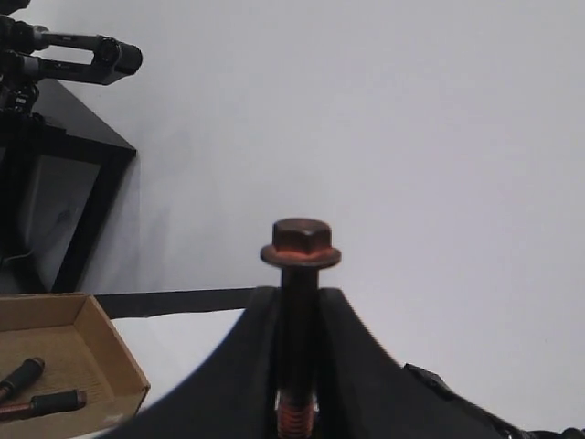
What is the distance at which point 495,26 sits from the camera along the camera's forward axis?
2.382ft

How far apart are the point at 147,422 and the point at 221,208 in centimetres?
106.6

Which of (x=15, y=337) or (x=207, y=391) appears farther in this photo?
(x=15, y=337)

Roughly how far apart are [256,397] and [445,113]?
0.766 meters

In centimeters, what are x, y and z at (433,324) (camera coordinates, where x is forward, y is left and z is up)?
(75.2, -23.3, -20.6)

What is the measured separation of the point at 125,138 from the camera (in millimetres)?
1447

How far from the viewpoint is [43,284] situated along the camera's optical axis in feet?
5.358

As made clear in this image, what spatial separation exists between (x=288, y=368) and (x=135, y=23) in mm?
1587

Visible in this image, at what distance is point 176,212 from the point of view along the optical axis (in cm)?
123.0

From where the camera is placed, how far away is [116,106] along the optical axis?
151.2 centimetres

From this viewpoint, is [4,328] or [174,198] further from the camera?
[174,198]

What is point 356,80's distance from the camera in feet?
2.917

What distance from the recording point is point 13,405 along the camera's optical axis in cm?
38.9

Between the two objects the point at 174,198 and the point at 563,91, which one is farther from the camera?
the point at 174,198

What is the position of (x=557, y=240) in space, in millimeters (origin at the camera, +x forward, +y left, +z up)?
(648, -375, -57)

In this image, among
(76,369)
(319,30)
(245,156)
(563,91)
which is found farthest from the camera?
(245,156)

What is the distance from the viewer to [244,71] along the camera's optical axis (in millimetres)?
1106

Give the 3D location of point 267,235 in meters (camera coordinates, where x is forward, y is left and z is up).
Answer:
(1.007, 0.058, -0.080)

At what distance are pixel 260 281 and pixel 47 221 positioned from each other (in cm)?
109.5

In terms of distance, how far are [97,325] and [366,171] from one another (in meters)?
0.538

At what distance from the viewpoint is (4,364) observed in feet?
1.426

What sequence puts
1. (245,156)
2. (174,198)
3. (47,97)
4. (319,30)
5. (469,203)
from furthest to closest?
1. (47,97)
2. (174,198)
3. (245,156)
4. (319,30)
5. (469,203)

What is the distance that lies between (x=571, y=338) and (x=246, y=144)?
74.4cm
